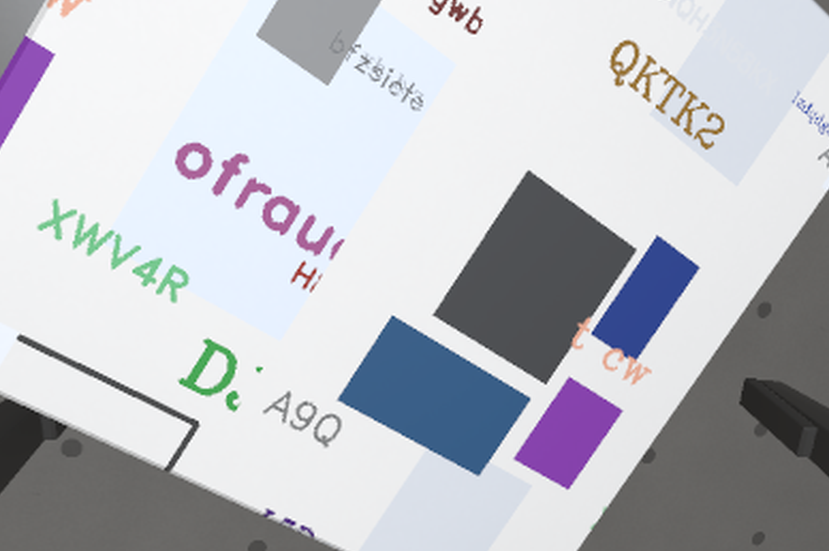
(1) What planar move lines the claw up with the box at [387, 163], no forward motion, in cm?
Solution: 0.7 left, then 4.0 up
